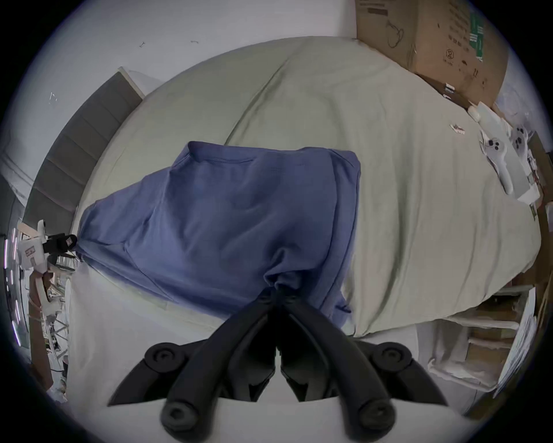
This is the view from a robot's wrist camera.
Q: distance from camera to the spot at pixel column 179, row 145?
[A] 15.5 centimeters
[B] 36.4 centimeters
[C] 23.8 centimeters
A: [C] 23.8 centimeters
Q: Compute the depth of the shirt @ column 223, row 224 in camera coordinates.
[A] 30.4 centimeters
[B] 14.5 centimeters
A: [B] 14.5 centimeters
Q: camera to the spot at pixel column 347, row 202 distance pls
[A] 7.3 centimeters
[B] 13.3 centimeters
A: [B] 13.3 centimeters
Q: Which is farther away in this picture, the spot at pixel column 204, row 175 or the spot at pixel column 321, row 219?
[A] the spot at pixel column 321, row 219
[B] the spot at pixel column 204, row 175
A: [B] the spot at pixel column 204, row 175
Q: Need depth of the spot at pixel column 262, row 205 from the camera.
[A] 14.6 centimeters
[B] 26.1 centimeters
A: [A] 14.6 centimeters
